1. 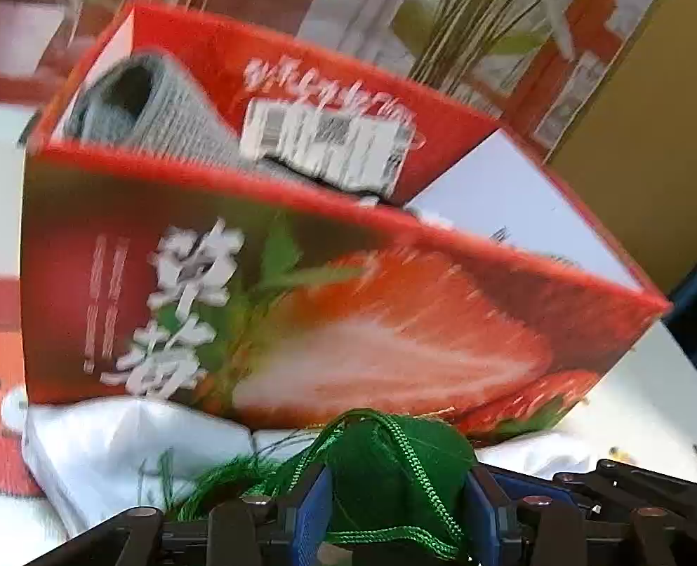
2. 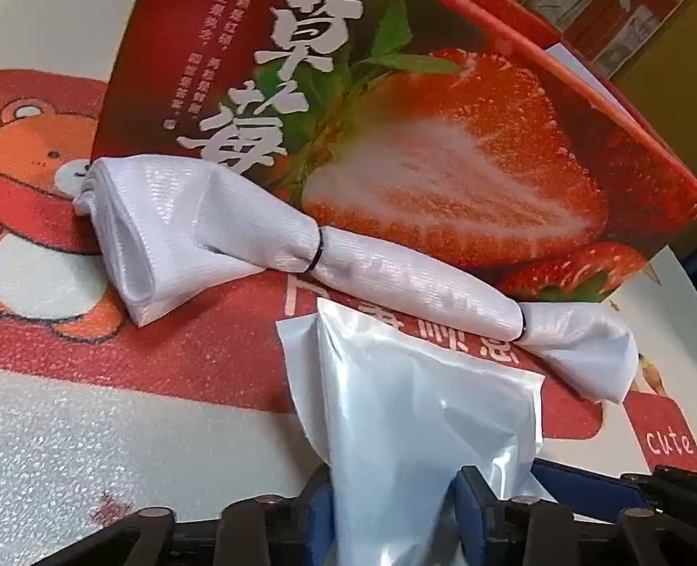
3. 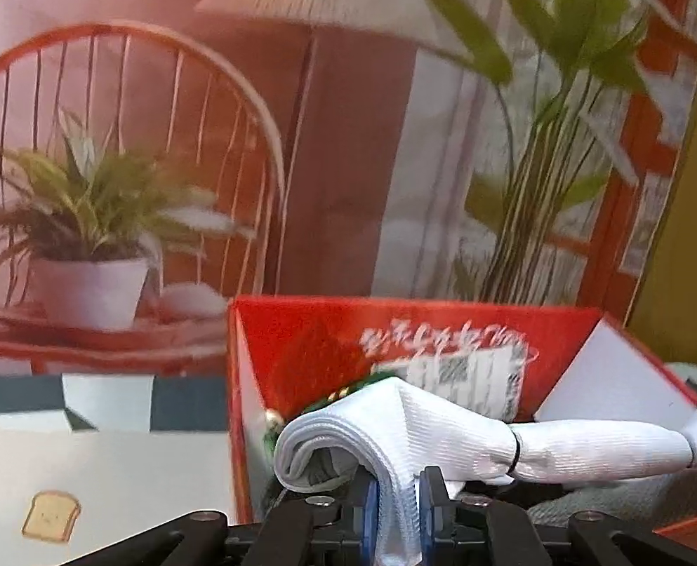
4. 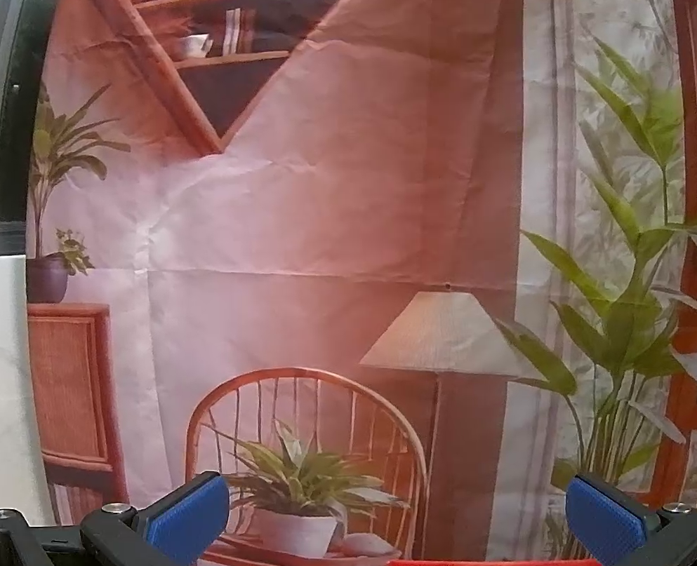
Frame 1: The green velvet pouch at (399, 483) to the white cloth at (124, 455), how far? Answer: Just about 11 centimeters.
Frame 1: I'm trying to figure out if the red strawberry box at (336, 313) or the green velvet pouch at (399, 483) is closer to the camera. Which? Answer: The green velvet pouch is the nearer one.
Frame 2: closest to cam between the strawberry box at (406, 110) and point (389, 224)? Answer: The nearer one is the strawberry box at (406, 110).
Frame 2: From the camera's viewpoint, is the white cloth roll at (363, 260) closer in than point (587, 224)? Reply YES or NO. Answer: YES.
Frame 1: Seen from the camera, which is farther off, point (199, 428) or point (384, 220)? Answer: That's point (199, 428).
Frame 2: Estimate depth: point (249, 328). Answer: Approximately 19 centimeters.
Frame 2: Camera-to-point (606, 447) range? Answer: Depth: 25 centimeters.
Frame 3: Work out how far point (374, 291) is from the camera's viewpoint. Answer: Somewhere near 60 centimeters.
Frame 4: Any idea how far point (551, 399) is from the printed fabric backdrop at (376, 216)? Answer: Straight line: 38 centimeters.
